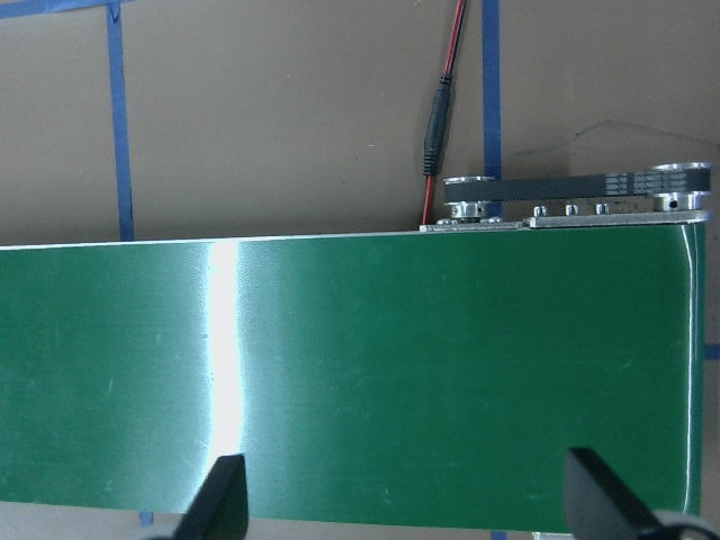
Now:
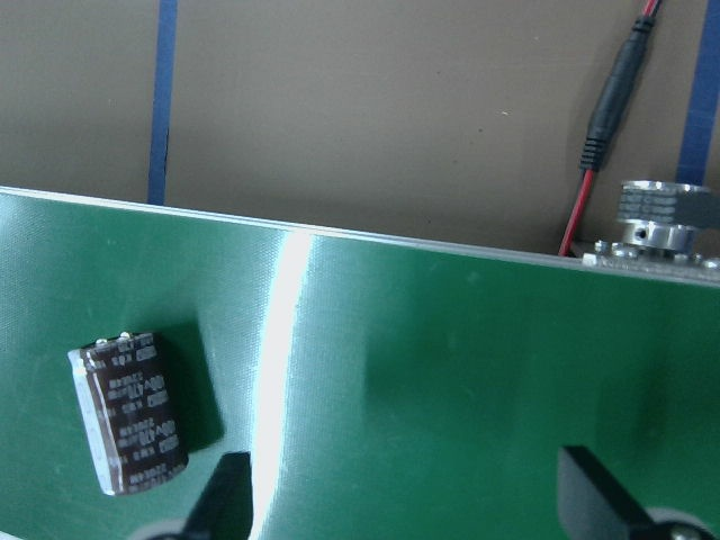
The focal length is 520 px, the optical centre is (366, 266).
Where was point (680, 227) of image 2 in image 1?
[480, 202]
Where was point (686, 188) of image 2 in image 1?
[478, 178]
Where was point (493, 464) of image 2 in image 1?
[391, 366]
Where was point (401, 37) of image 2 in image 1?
[293, 103]
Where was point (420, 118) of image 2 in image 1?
[315, 156]
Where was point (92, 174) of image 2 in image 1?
[72, 230]
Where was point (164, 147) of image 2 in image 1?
[129, 201]
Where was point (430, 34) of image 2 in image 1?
[313, 98]
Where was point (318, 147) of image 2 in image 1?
[247, 185]
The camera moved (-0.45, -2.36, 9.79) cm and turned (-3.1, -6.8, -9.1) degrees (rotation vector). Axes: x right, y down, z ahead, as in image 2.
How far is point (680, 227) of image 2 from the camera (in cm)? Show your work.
In image 1: (480, 202)
Lens distortion: small
Corrected for the turn = (480, 202) rotated by (3.1, 6.8, 9.1) degrees = (559, 195)
Shift in x = 559 − 680 = -121 px
Pixels from centre = 559 − 366 = 193 px
Depth = (focal length × move right − pixels from centre × move ahead) ÷ shift = (520 × (-0.45) − 193 × 9.79) ÷ (-121) = (-234 − 1889.47) ÷ (-121) = -2123.47 ÷ (-121) = 17.5 cm
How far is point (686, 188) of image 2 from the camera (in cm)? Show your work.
In image 1: (478, 178)
Lens distortion: small
Corrected for the turn = (478, 178) rotated by (3.1, 6.8, 9.1) degrees = (561, 170)
Shift in x = 561 − 686 = -125 px
Pixels from centre = 561 − 366 = 195 px
Depth = (focal length × move right − pixels from centre × move ahead) ÷ shift = (520 × (-0.45) − 195 × 9.79) ÷ (-125) = (-234 − 1909.05) ÷ (-125) = -2143.05 ÷ (-125) = 17.1 cm
